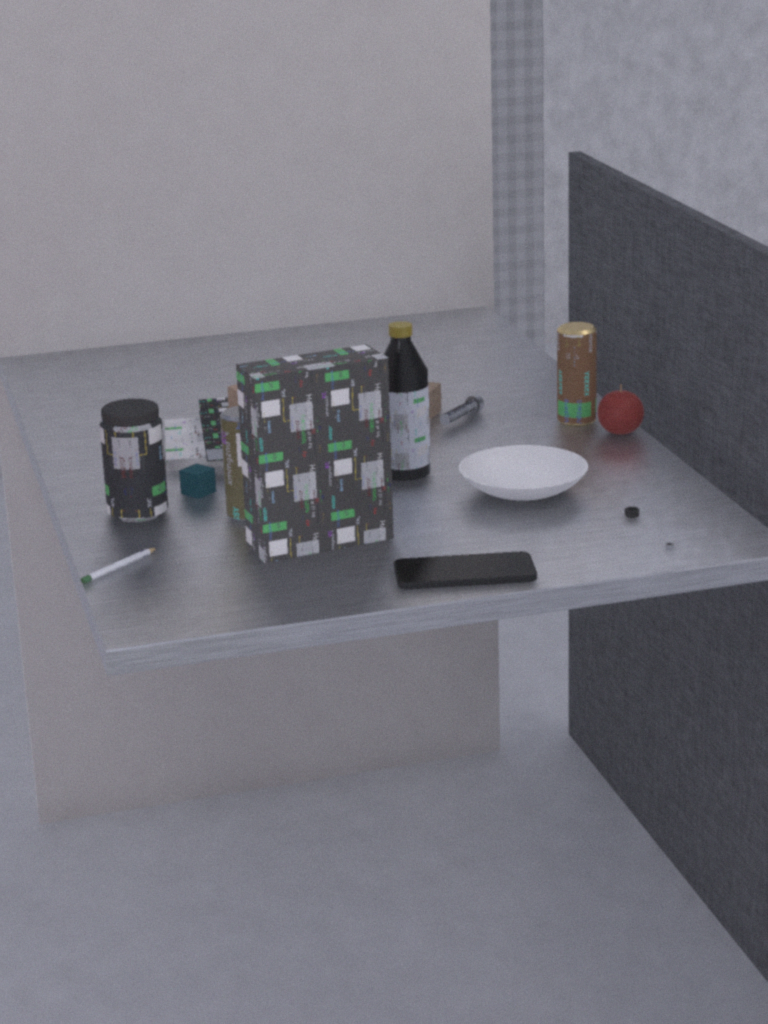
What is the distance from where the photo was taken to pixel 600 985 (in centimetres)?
299.2

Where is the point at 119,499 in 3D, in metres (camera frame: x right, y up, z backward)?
(-0.320, 0.015, -2.504)

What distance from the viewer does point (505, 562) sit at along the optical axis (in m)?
2.338

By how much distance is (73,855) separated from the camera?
11.107 feet

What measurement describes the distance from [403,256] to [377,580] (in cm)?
110.9

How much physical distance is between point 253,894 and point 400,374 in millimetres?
1055

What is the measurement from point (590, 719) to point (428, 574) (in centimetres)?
136.0

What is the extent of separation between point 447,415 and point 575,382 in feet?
0.585

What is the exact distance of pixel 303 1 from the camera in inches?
123.47

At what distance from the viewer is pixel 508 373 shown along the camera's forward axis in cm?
303.5

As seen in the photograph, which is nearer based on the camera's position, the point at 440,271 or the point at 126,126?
the point at 126,126

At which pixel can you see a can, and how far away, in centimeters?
(576, 373), 276.8 centimeters

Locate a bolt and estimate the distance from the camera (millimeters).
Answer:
[463, 409], 2832 millimeters

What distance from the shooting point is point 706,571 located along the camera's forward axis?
2333mm

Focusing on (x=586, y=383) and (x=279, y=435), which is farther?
(x=586, y=383)

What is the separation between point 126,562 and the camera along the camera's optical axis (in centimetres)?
238.4

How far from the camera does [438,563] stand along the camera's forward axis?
2.341 metres

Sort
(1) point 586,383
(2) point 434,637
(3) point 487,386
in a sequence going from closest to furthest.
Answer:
(1) point 586,383 < (3) point 487,386 < (2) point 434,637

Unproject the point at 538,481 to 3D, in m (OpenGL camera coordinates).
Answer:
(0.194, 0.038, -2.593)
